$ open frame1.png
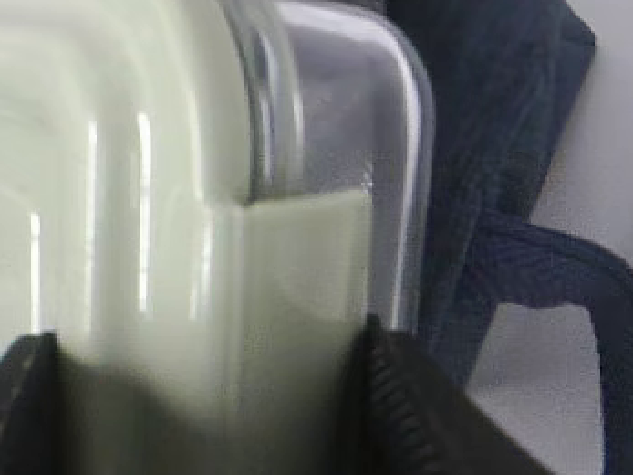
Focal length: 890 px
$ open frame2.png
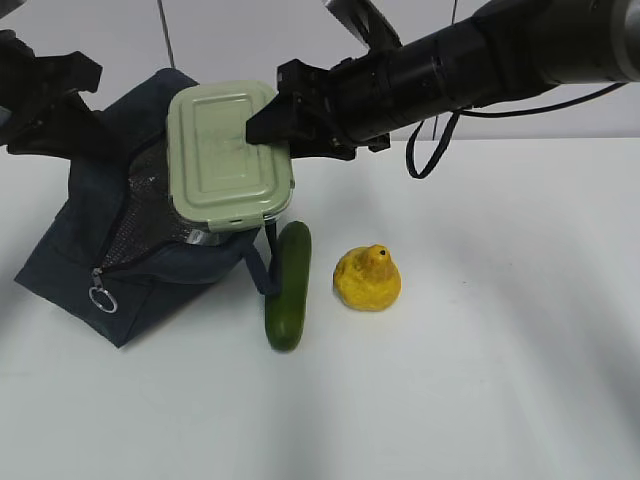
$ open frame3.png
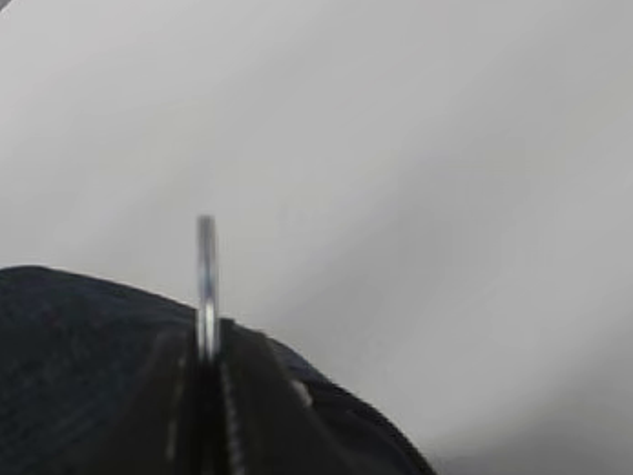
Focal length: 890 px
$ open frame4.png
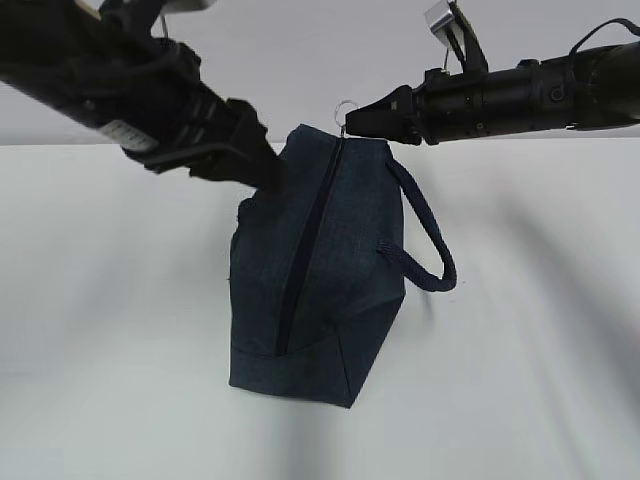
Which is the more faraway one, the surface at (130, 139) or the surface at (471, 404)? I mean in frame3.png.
the surface at (130, 139)

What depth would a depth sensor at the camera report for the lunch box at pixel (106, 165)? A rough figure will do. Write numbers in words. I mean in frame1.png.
ten centimetres

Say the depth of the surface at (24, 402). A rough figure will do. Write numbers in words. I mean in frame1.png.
nine centimetres

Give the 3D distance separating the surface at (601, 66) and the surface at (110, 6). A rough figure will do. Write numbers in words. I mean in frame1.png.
twenty-six centimetres

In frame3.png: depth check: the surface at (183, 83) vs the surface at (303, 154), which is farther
the surface at (183, 83)

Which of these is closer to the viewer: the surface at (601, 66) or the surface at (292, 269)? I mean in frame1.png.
the surface at (292, 269)

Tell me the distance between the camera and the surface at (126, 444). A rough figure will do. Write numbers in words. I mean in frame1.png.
ten centimetres

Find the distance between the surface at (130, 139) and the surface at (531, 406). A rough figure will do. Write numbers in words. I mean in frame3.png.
thirty centimetres

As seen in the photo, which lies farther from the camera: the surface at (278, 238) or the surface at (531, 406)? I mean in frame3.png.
the surface at (278, 238)

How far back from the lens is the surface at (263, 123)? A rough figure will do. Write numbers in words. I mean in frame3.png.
forty-six centimetres

